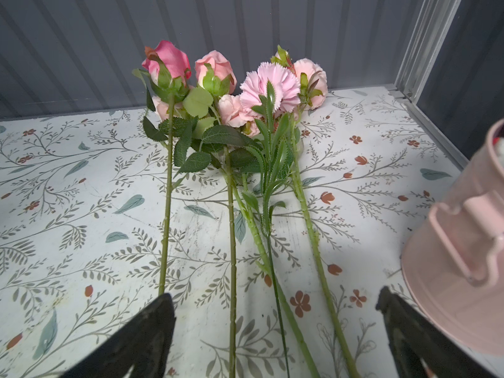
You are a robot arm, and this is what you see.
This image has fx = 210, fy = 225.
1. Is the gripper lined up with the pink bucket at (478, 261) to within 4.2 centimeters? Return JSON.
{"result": false}
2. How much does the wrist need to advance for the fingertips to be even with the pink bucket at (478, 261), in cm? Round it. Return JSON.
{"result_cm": 2}
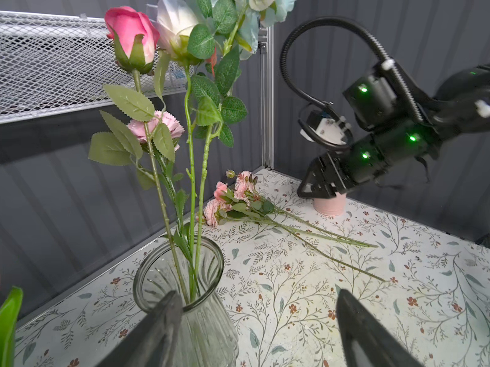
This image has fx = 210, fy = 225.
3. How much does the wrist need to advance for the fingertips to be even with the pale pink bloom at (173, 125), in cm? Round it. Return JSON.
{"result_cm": 21}
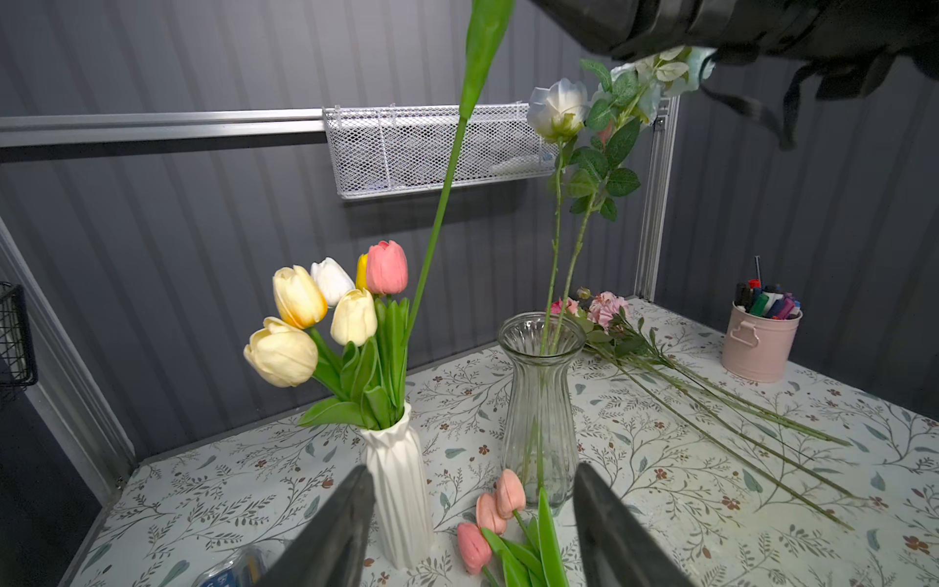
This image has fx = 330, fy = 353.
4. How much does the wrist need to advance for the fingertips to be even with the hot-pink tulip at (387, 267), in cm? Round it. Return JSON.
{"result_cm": 19}
